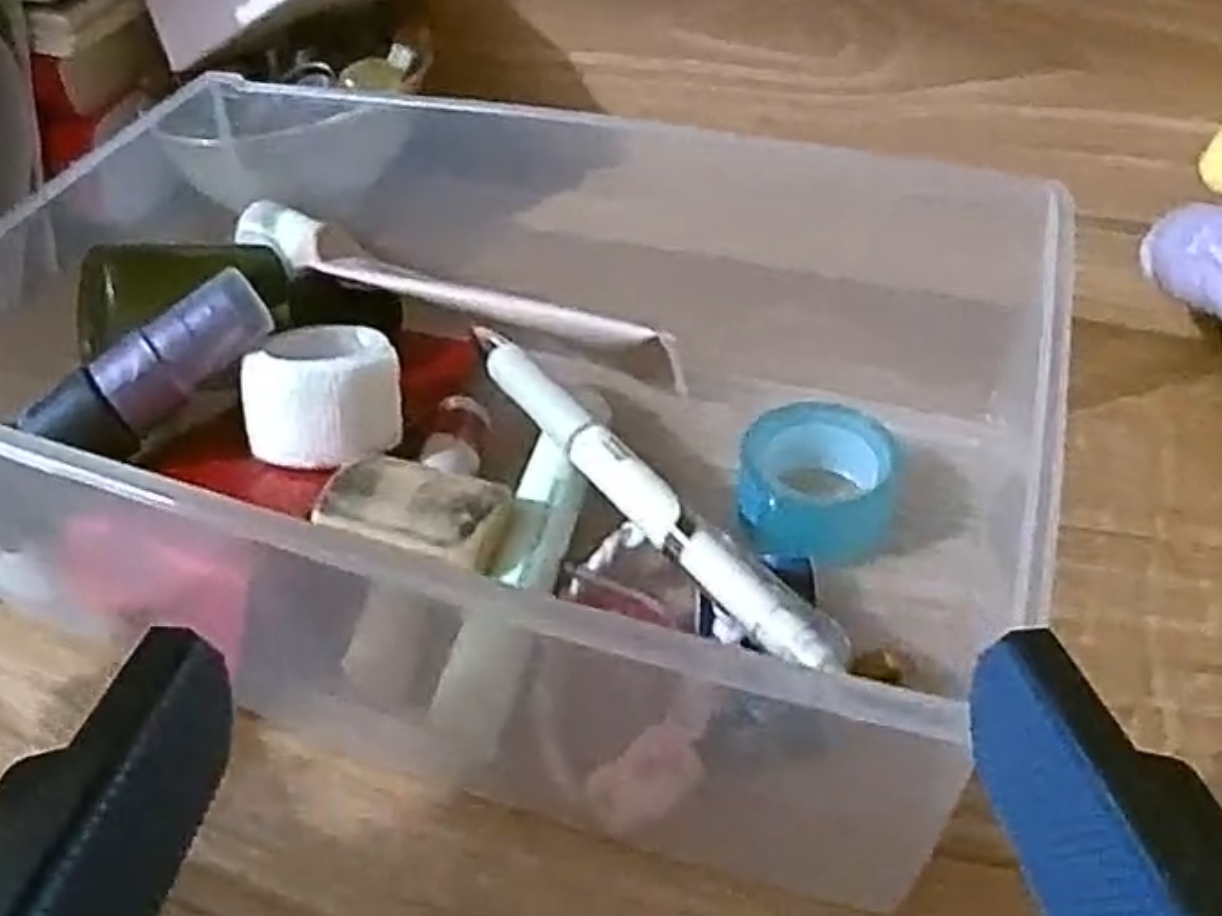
> Turn the picture a quarter turn clockwise: would the blue tape roll at pixel (x=810, y=467) be below or above the white tape roll at pixel (x=317, y=386)?
below
> Counting objects from the left edge of the photo, would the blue tape roll at pixel (x=810, y=467) be counted before the white tape roll at pixel (x=317, y=386)?
no
